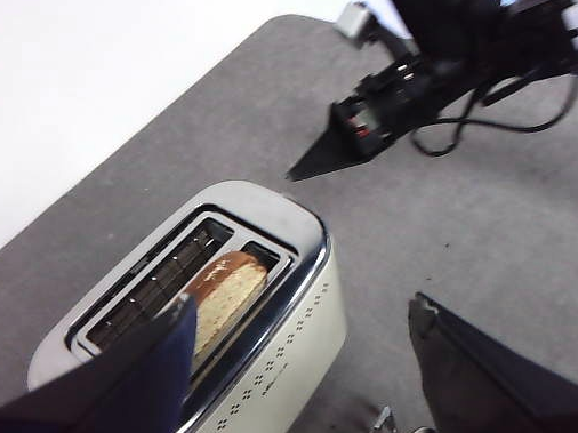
What's the along-axis gap between the gripper tips and the toaster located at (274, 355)? 8.9 inches
Do we move right or left to line up with the toaster? Left
Tool frame: the toaster's up/down offset from the tool axis? 7.1 inches down
